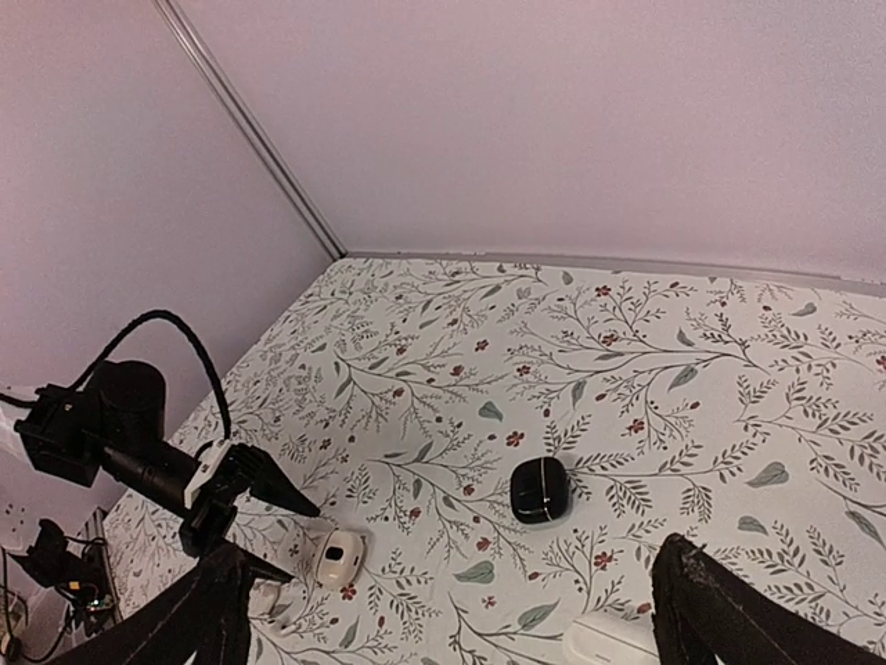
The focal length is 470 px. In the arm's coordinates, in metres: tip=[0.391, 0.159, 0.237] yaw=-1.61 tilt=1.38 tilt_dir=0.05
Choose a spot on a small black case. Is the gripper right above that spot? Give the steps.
Small black case: at (540, 481)
Spot straight below the gripper: below the picture
Error right in the picture ≈ -0.024 m
Error up in the picture ≈ 0.154 m
Picture right, in the arm's axes = (cos(yaw), sin(yaw)) = (cos(-1.61), sin(-1.61)) = (-0.039, -0.999)
Picture up, in the arm's axes = (-sin(yaw), cos(yaw)) = (0.999, -0.039)
Move = error right × picture right + error up × picture up = -0.024 × (-0.039, -0.999) + 0.154 × (0.999, -0.039) = (0.155, 0.018) m
New position = tip + move = (0.391, 0.159) + (0.155, 0.018) = (0.546, 0.177) m
Length of the move = √(0.155² + 0.018²) = 0.156 m
Lined up (within 0.02 m)? 0.156 ≥ 0.02, so no
